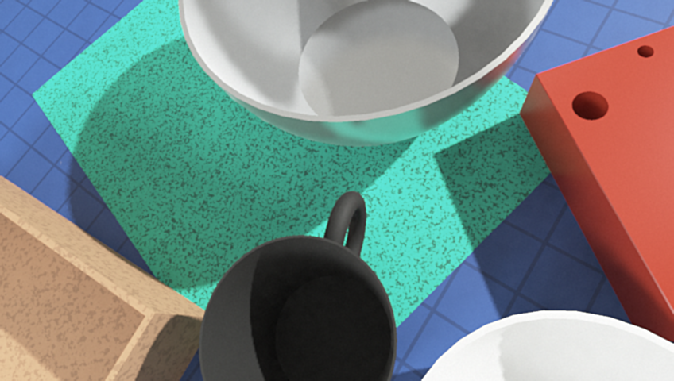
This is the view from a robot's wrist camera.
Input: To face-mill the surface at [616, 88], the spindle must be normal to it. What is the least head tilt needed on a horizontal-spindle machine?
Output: 90 deg
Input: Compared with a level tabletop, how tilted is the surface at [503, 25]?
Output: 62 deg
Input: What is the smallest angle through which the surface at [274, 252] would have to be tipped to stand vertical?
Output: 5 deg
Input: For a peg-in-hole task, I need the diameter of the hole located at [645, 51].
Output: 0.8 cm
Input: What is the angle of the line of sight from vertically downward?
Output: 23 deg
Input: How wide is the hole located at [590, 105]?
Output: 1.7 cm
